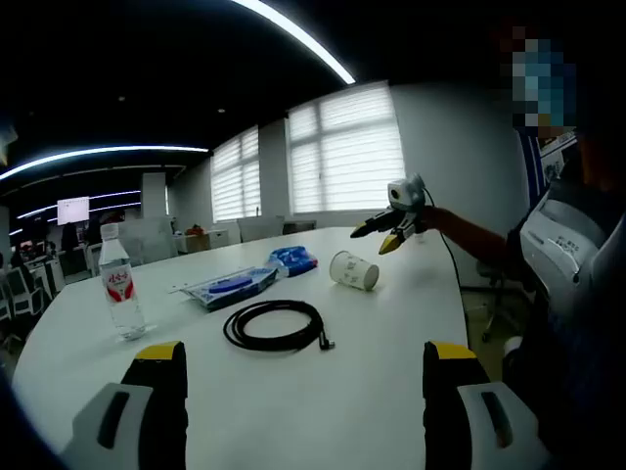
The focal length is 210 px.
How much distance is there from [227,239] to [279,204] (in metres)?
1.125

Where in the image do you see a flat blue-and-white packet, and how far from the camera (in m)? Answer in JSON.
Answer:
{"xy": [230, 286], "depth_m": 0.394}

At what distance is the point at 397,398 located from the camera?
0.436ft

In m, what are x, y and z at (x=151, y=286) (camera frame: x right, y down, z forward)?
(-0.463, 0.109, 0.465)

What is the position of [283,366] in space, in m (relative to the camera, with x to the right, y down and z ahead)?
(-0.029, 0.125, 0.194)

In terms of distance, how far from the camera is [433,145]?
1.829 m

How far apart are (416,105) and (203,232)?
143.75 inches

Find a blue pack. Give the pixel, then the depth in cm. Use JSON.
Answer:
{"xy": [291, 259], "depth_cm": 54.9}

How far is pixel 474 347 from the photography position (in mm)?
1060

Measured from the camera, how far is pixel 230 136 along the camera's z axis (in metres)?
3.693

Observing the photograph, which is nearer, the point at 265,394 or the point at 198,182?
the point at 265,394

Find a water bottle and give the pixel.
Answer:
(116, 292)

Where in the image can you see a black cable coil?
(274, 325)

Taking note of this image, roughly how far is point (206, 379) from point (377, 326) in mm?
223

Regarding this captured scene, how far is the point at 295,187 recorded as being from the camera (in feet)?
9.907

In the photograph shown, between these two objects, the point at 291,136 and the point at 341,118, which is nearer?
the point at 341,118

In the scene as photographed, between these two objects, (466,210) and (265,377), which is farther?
(466,210)

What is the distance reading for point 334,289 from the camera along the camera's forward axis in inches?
16.31

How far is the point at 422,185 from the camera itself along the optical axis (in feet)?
1.272

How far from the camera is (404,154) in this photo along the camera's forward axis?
6.741 ft

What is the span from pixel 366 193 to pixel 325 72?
6.132ft
